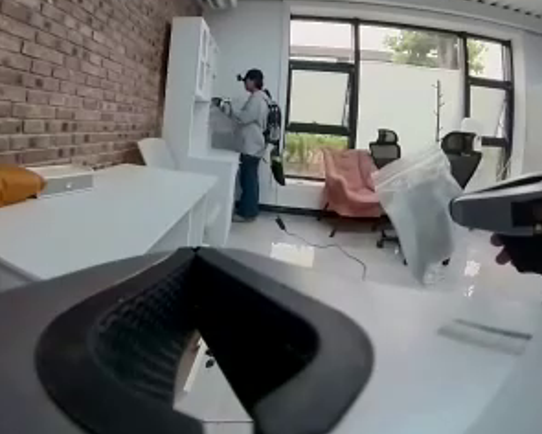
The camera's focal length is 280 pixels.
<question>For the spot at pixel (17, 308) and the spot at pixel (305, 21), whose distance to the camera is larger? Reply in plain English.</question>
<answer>The spot at pixel (305, 21) is deeper.</answer>
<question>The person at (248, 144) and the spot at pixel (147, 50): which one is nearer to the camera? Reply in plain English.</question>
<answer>The spot at pixel (147, 50) is closer to the camera.</answer>
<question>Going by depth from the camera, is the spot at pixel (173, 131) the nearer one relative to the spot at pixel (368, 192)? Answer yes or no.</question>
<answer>yes</answer>
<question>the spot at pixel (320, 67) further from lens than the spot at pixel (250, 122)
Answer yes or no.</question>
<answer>yes</answer>
